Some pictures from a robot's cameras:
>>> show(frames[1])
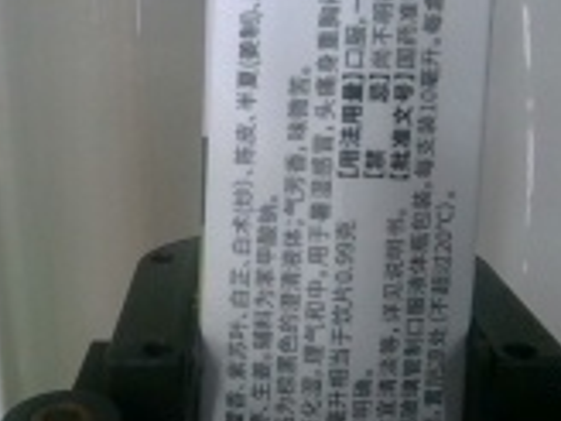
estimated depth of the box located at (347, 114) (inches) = 3.0
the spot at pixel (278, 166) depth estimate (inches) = 3.1
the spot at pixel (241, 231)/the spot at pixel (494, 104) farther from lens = spot at pixel (494, 104)
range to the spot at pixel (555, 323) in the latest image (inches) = 10.0
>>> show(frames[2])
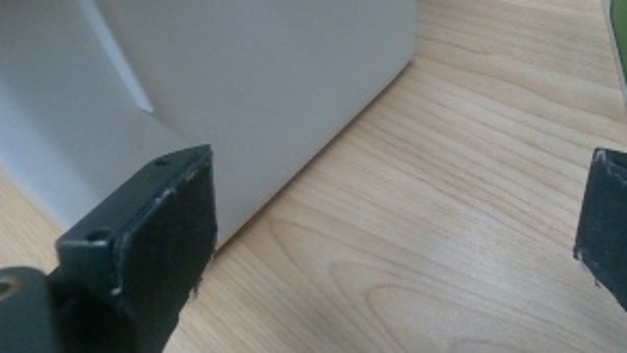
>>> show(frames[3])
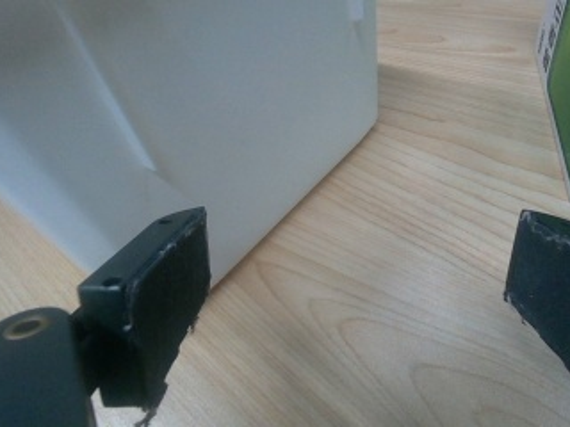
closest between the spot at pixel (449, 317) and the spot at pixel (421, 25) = spot at pixel (449, 317)
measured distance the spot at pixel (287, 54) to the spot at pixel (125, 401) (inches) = 4.5
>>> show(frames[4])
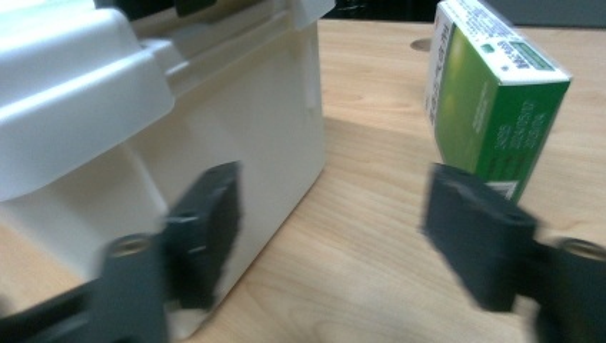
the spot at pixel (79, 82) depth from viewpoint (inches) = 3.0
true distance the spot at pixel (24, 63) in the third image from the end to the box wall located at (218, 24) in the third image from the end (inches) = 1.8
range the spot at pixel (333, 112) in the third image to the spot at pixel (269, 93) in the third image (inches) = 1.7
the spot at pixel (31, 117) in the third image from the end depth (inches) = 3.9
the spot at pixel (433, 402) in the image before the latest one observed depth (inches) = 4.5
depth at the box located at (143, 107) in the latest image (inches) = 3.5
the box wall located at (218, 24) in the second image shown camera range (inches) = 4.8
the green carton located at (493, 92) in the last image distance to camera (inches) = 5.5
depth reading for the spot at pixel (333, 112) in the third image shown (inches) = 6.8
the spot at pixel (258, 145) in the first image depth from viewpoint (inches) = 3.1
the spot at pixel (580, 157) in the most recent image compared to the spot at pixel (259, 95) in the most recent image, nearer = spot at pixel (259, 95) in the most recent image
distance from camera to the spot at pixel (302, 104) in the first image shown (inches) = 3.0
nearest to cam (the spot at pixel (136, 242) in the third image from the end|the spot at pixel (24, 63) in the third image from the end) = spot at pixel (136, 242) in the third image from the end
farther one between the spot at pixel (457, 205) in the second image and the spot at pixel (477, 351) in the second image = spot at pixel (457, 205) in the second image
